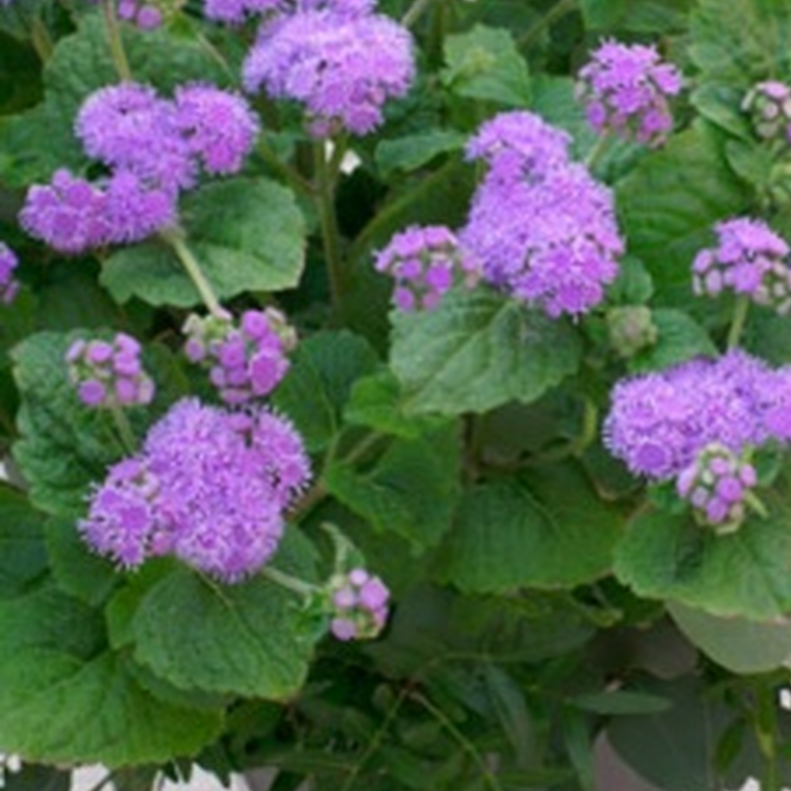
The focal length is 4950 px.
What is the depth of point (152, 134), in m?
1.67
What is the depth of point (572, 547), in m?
1.68
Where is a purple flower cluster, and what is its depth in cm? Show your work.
Position in the image: (201, 491)
Opposite edges: (85, 537), (302, 449)
Size in pixels = sqrt((302 - 85)^2 + (537 - 449)^2) = 234 px
Real size ≈ 7.6 cm
Depth = focal length * real size / size in pixels = 4950 * 7.6 / 234 = 160.8 cm
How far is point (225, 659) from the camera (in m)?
1.62
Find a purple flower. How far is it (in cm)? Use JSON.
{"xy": [715, 411], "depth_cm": 158.6}
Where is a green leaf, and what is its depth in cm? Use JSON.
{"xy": [726, 561], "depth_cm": 160.2}
